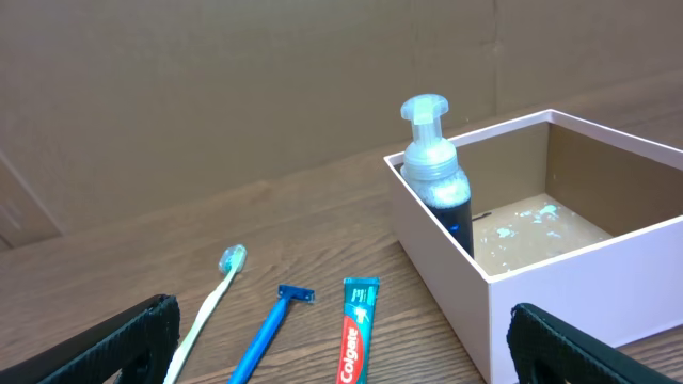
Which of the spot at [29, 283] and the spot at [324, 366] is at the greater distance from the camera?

The spot at [29, 283].

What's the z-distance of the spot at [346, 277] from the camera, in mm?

Approximately 360 mm.

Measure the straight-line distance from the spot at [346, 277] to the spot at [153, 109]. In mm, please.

Approximately 403 mm.

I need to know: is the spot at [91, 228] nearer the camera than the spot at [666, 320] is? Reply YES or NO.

NO.

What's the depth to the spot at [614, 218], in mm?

Approximately 323 mm.

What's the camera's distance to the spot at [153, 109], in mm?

Approximately 528 mm.

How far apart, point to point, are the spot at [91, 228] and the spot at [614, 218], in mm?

Approximately 753 mm.

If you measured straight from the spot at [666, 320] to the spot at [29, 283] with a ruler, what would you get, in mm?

Approximately 723 mm.

